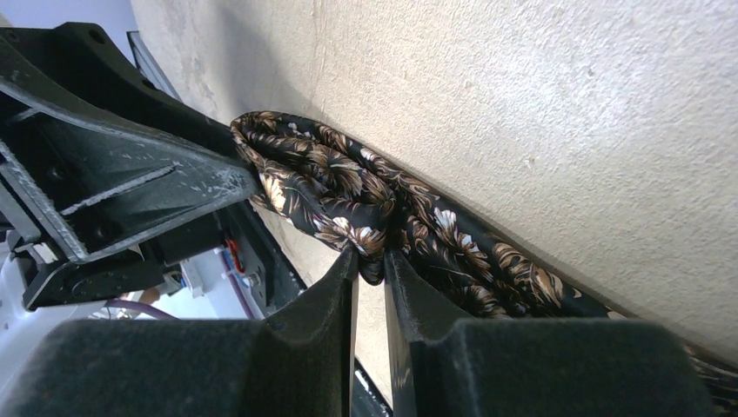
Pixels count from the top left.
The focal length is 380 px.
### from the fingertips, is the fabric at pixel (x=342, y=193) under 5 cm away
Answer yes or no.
yes

